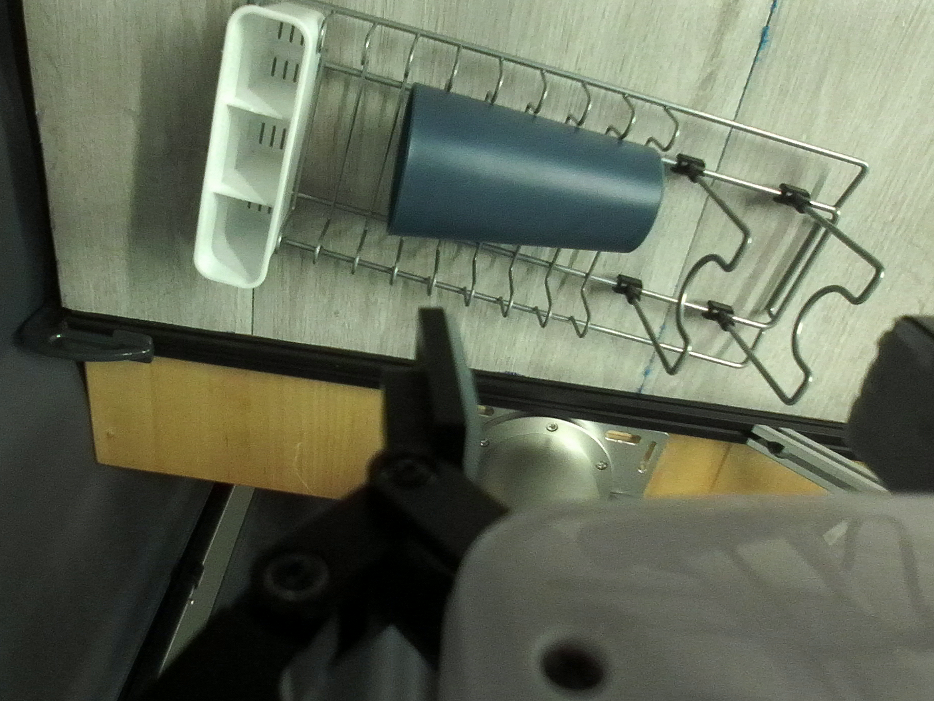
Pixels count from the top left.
Along the viewing direction, how far away is the cup at 533,175 in meters?
Answer: 0.399 m
For my lab report, what is the width of the cup at 533,175 in meters?
Answer: 0.073 m
Measure the straight-line distance from the white caddy at 301,115 to the cup at 533,175. Answer in meters.
Answer: 0.135 m
What's the physical length of the cup at 533,175 in meters?
Answer: 0.154 m
Say the depth of the white caddy at 301,115. Answer in meters.
Answer: 0.406 m
